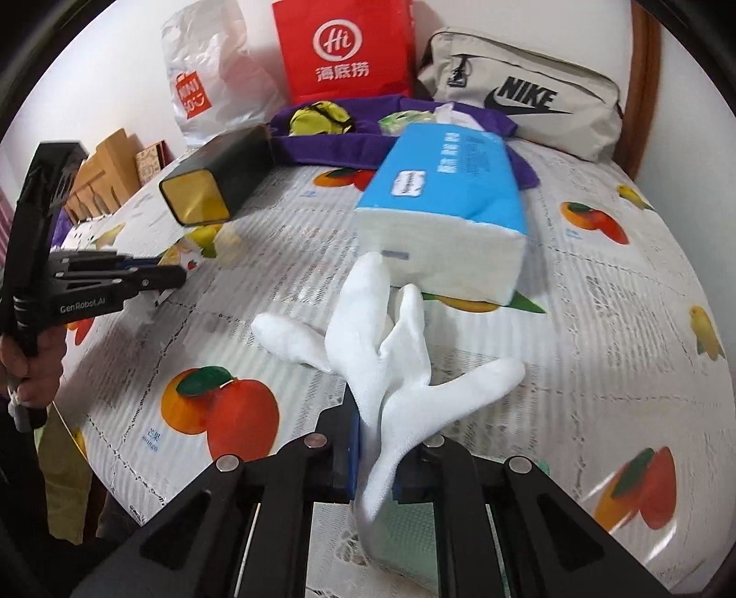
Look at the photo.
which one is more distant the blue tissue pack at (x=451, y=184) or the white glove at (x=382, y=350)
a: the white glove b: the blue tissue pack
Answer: b
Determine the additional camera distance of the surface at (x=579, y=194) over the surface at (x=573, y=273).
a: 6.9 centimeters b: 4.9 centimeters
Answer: a
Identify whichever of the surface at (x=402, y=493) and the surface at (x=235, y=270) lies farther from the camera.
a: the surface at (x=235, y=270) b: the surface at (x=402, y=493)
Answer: a
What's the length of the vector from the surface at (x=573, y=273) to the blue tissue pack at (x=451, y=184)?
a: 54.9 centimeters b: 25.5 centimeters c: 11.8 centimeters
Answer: c
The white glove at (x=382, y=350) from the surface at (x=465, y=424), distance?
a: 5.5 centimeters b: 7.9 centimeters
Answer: a
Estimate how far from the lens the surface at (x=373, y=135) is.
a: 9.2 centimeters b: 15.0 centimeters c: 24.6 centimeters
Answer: c
